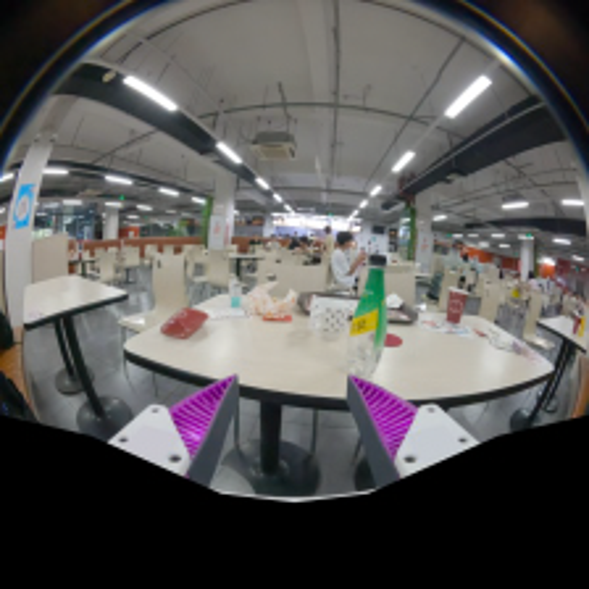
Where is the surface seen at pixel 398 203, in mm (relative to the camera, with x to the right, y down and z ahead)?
(3466, -3031, 6818)

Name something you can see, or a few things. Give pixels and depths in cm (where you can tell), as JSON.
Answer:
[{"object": "dark central post", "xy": [266, 440]}, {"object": "person", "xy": [337, 256], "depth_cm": 272.0}, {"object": "round white table", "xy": [290, 369], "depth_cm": 38.3}, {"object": "green bottle", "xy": [369, 298], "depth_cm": 33.9}, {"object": "white box", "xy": [332, 319], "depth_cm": 50.8}]

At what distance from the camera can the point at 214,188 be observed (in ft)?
23.638

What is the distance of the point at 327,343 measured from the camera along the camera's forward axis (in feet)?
1.642

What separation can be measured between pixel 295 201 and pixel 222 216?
264.2cm

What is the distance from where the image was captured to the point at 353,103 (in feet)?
9.045

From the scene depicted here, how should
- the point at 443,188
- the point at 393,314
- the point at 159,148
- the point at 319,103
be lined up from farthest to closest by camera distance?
the point at 443,188 → the point at 159,148 → the point at 319,103 → the point at 393,314

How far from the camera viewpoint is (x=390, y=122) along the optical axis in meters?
3.038

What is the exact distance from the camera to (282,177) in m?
6.891

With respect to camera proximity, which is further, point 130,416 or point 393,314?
point 130,416

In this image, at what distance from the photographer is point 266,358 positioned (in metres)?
0.412

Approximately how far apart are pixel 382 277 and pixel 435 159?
569.2 cm

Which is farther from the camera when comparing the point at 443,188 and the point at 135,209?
the point at 135,209

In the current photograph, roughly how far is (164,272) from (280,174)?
6.433 meters

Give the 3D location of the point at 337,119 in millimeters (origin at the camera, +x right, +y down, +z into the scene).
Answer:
(797, -3305, 3379)

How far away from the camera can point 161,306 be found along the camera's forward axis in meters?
1.410

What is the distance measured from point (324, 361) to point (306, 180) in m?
7.549

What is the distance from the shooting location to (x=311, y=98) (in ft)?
9.287
